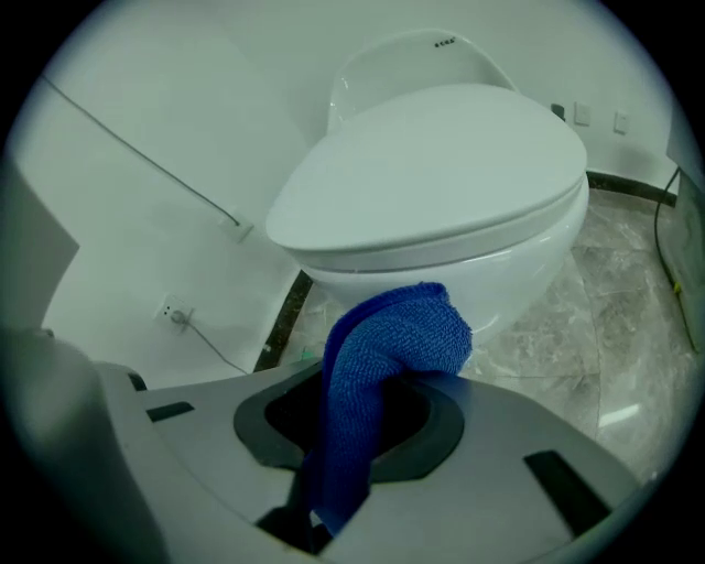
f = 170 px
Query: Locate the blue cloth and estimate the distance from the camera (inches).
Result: (379, 362), 2.8 inches
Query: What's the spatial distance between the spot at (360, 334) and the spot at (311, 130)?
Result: 39.5 inches
